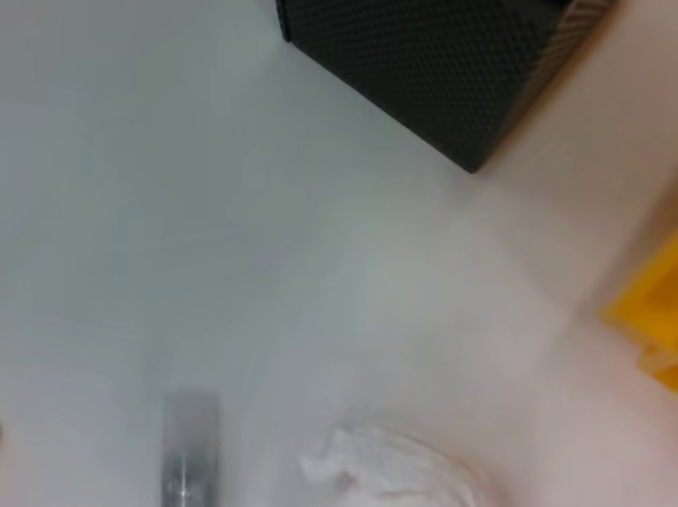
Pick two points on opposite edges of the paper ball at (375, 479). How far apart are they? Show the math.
Physical size ≈ 4.3 cm
Endpoints: (306, 479), (477, 479)
Apparent size = 477 - 306 = 171 px
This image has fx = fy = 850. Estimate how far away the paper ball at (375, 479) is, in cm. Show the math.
Distance = focal length · physical size / apparent size = 850 · 4.3 / 171 = 21.4 cm
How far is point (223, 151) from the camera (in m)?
0.254
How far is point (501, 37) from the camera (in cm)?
16.5
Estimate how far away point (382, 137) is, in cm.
24.8
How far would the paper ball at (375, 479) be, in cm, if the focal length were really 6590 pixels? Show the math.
Distance = focal length · physical size / apparent size = 6590 · 4.3 / 171 = 165.7 cm
